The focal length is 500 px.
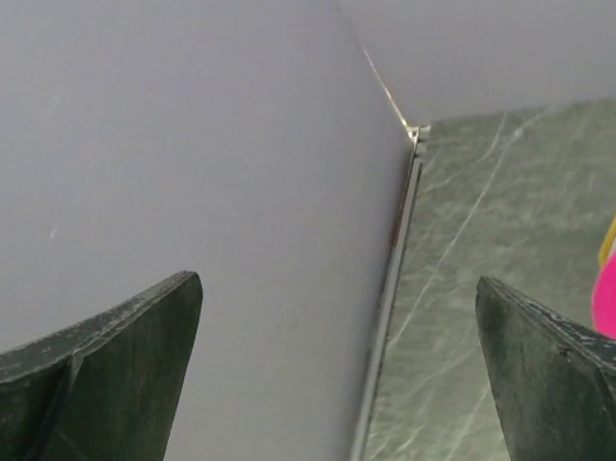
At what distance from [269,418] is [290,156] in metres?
0.260

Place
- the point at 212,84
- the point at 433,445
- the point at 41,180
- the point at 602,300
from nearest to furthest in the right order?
the point at 602,300
the point at 41,180
the point at 212,84
the point at 433,445

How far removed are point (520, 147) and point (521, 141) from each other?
0.035ft

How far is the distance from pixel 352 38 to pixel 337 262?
0.296 m

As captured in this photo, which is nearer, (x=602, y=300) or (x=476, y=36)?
(x=602, y=300)

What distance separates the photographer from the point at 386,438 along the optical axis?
0.554 metres

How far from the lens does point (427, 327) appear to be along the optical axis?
0.597 meters

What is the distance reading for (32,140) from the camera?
303 millimetres

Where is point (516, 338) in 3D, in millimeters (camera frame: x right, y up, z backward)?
(48, -25, -111)

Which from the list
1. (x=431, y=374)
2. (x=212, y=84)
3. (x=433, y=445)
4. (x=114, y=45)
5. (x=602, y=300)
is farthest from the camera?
(x=431, y=374)

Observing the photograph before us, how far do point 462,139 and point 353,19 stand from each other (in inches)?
9.17

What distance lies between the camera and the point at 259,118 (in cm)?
48.1

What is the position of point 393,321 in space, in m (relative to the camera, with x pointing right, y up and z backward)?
(0.108, -0.115, -0.625)

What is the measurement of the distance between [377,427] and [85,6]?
494mm

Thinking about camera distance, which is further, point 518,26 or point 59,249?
point 518,26

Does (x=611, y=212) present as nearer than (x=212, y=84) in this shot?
No

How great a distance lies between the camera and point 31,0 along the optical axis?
30.5cm

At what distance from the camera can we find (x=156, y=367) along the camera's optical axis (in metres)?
0.118

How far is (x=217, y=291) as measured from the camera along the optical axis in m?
0.426

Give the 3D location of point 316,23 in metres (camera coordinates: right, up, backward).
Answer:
(0.011, 0.241, -0.574)

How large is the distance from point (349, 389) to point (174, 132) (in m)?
0.375

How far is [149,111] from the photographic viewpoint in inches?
14.72

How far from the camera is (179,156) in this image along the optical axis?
396 mm
